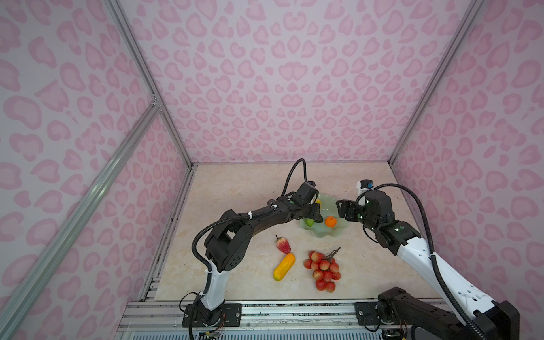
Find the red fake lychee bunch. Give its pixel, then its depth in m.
(326, 270), 0.796 m
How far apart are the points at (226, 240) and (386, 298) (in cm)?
52.1
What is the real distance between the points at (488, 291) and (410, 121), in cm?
74.5
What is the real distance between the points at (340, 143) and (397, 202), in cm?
42.1
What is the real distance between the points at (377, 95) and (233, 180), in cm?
82.5
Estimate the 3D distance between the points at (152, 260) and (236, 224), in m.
0.625
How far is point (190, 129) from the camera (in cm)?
109.0
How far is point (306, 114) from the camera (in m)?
1.044
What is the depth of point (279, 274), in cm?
81.1
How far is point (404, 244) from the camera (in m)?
0.522
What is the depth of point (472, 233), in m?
0.775
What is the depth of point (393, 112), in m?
1.034
